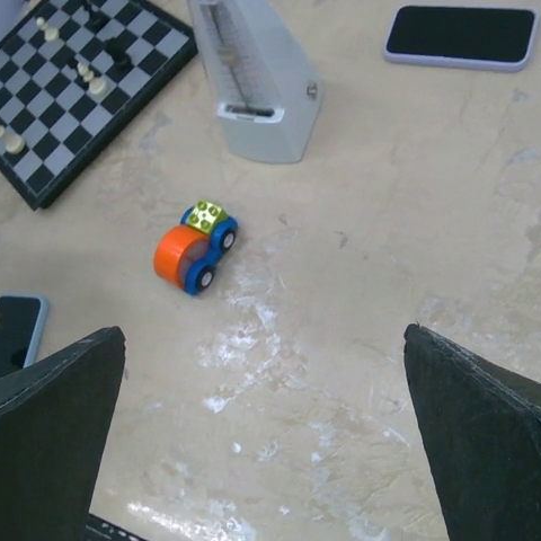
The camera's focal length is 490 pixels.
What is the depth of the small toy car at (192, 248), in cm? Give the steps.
Real span ≈ 9.3 cm
Edges: (173, 283), (218, 206)
Apparent span = √((218 - 173)² + (283 - 206)²) = 89 px
Depth = focal length · real span / apparent span = 490 · 9.3 / 89 = 51.2 cm
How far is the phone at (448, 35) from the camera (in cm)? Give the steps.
Real span ≈ 14.9 cm
Edges: (390, 31), (533, 41)
Apparent span = √((533 - 390)² + (41 - 31)²) = 143 px
Depth = focal length · real span / apparent span = 490 · 14.9 / 143 = 51.1 cm
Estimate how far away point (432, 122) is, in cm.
51.4
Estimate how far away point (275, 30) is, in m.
0.454
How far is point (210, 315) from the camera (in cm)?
52.0
